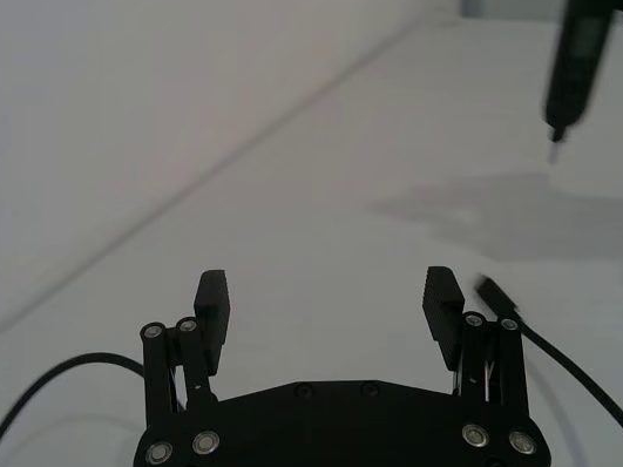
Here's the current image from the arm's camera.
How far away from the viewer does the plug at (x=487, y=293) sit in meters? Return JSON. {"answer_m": 0.302}
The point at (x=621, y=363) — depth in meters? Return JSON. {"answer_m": 0.259}
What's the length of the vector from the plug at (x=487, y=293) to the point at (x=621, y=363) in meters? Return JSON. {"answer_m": 0.082}
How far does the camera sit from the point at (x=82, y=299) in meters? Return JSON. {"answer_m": 0.369}
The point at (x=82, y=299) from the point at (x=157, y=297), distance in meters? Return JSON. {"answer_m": 0.063}
